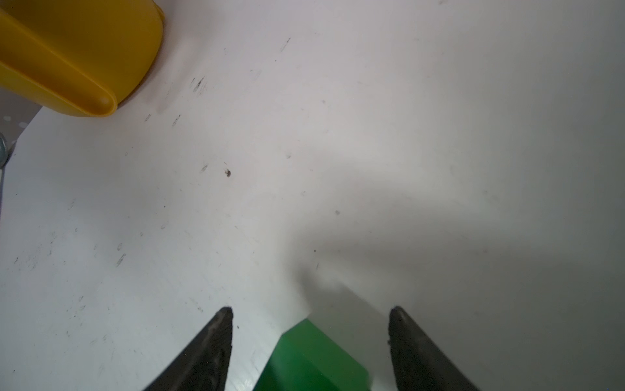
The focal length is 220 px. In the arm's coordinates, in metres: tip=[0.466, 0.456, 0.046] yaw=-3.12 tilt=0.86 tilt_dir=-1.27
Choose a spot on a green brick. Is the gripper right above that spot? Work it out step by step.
Green brick: at (311, 359)
Where the gripper would land: (327, 310)
Error right in the picture ≈ -0.001 m
Error up in the picture ≈ -0.015 m
Picture right, in the arm's axes = (cos(yaw), sin(yaw)) = (cos(-3.12), sin(-3.12)) = (-1.000, -0.022)
Picture up, in the arm's axes = (-sin(yaw), cos(yaw)) = (0.022, -1.000)
Move = error right × picture right + error up × picture up = -0.001 × (-1.000, -0.022) + (-0.015) × (0.022, -1.000) = (0.001, 0.015) m
New position = tip + move = (0.466, 0.456) + (0.001, 0.015) = (0.467, 0.471) m
Distance to move = √(0.001² + 0.015²) = 0.015 m
Lined up (within 0.02 m)? 0.015 < 0.02, so yes
